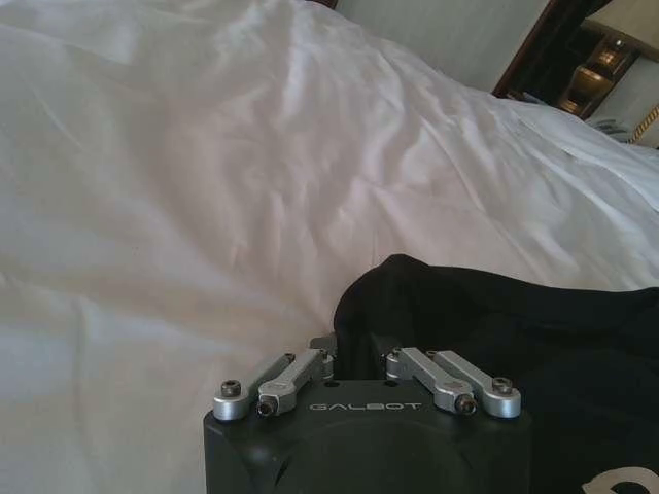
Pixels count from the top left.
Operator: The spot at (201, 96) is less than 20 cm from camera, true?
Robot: no
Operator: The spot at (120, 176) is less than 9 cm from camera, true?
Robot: no
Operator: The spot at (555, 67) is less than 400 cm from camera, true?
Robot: yes
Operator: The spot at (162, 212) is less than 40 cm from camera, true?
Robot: yes
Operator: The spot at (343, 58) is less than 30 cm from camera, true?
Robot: no
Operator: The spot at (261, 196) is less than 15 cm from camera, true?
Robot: no
